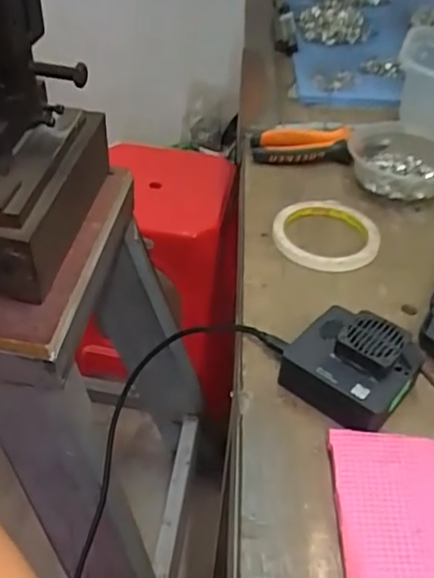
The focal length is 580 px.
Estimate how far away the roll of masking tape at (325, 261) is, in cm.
56.0
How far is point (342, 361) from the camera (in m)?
0.395
